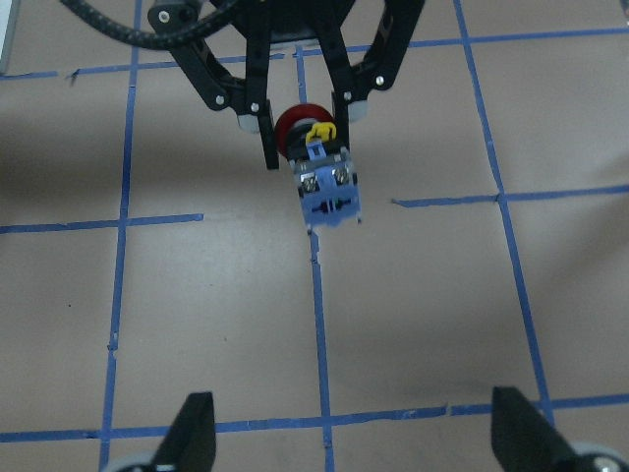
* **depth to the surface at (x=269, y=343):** 523 millimeters
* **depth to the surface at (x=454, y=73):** 640 millimeters
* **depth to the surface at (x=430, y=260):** 552 millimeters
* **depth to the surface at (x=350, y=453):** 483 millimeters
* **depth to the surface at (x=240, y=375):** 513 millimeters
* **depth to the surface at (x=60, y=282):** 553 millimeters
